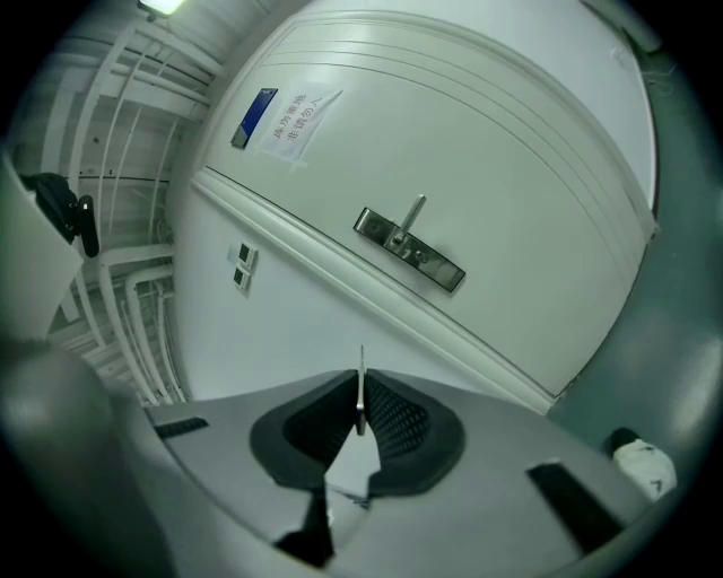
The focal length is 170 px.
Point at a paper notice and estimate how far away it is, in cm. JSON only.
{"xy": [285, 137], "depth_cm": 44.2}
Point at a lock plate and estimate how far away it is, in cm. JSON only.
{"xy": [373, 226], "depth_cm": 44.9}
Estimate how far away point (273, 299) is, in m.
0.608
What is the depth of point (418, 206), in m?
0.358
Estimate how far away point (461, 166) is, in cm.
36.0
